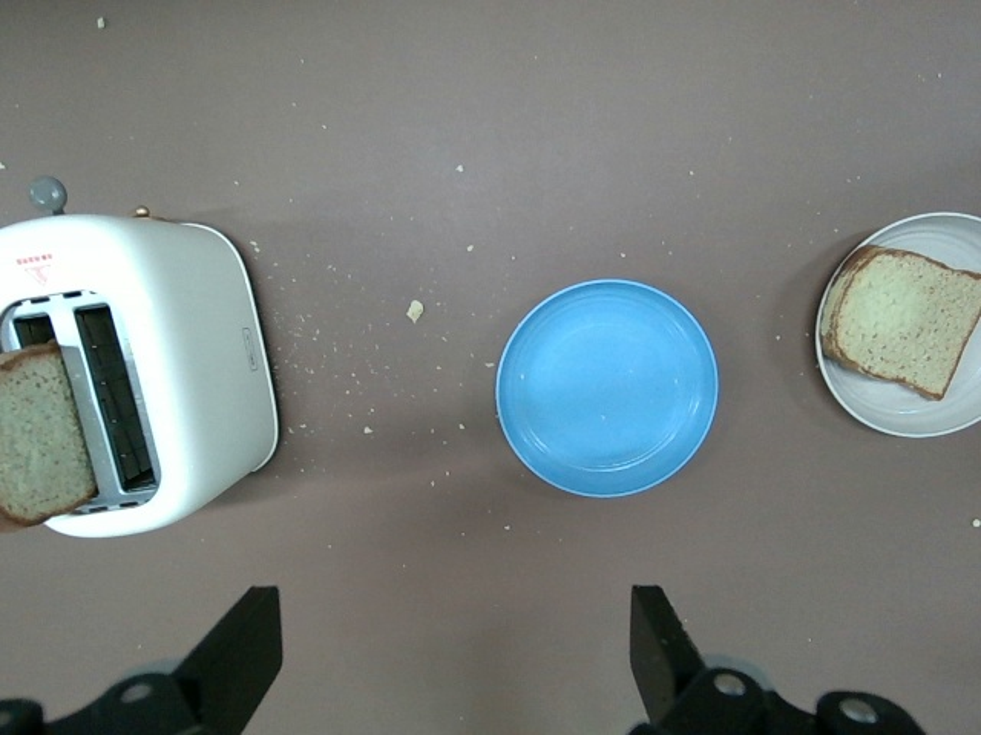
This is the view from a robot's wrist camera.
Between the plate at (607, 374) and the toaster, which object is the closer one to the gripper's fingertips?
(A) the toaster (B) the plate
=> A
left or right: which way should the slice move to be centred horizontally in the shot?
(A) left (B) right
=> B
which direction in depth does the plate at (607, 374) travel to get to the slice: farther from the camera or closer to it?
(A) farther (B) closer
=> B
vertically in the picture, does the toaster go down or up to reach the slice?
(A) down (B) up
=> A
